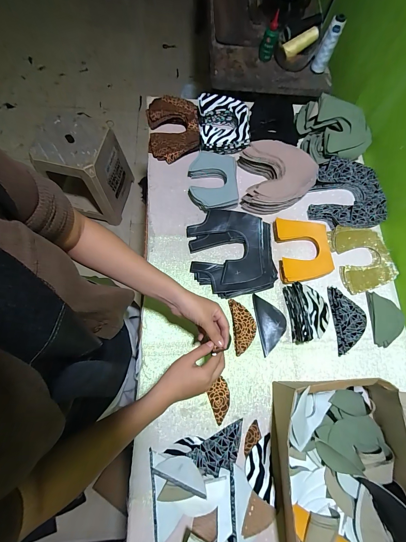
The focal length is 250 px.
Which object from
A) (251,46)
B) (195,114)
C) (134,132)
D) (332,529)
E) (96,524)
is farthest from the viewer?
(134,132)

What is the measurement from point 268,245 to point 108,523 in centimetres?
120.4

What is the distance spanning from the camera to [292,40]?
74.2cm

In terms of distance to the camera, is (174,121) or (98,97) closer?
(174,121)

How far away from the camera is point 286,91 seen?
795mm

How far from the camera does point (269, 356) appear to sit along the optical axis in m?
0.54

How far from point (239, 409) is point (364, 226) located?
52.5 cm

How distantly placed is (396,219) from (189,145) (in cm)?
55.3

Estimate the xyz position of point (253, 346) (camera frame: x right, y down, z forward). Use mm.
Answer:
(111, 165, 551)

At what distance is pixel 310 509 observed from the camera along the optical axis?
0.44 m

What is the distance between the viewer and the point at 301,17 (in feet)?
2.68

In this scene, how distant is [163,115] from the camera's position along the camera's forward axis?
2.215 ft

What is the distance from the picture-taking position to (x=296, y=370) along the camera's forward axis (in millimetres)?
537

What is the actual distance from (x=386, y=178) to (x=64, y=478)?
0.87m

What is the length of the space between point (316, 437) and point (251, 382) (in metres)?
0.14

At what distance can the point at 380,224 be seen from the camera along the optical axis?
65.2cm

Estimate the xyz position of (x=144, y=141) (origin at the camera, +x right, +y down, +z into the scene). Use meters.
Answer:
(-0.368, -0.809, 1.578)

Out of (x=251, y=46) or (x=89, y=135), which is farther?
(x=89, y=135)

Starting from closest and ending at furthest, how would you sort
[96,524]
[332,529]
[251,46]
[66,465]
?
[66,465], [332,529], [251,46], [96,524]

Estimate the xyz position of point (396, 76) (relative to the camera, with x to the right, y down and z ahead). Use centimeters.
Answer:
(47.5, -47.8, 62.0)

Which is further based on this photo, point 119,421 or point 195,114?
point 195,114

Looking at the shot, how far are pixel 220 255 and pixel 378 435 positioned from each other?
0.47m

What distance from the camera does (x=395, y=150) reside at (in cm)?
61.0
